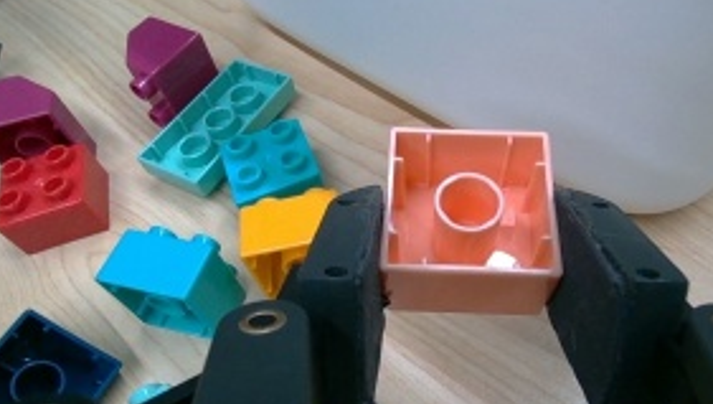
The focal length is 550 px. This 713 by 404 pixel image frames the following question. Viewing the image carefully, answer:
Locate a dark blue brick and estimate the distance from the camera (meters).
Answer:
[29,367], 0.169 meters

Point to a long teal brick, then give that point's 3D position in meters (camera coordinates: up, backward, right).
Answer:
(216, 120), at (0.034, -0.242, -0.058)

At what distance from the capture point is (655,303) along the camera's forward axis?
6.8cm

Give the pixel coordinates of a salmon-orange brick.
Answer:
(470, 217)

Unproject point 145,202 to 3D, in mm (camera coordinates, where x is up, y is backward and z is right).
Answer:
(0, -232, -83)

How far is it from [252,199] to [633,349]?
0.148m

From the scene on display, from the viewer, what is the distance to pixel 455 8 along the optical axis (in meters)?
0.163

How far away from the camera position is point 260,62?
274 mm

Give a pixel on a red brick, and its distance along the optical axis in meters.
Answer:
(49, 194), 0.211 meters

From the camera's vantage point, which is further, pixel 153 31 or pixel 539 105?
pixel 153 31

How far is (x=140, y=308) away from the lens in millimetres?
190

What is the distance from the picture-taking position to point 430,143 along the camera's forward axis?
0.112m

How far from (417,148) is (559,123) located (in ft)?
0.237

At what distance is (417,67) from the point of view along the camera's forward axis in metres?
0.201

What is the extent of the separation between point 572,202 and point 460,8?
8.9 centimetres

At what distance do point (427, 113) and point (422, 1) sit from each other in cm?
6.7

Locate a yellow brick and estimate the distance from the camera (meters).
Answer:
[280,232], 0.171 meters

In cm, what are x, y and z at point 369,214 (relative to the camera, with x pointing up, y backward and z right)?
(-0.2, -9.5, 0.2)

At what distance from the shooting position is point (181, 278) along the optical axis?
0.549 ft

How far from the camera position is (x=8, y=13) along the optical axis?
13.31 inches

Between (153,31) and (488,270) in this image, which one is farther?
(153,31)

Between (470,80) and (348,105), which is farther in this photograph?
(348,105)
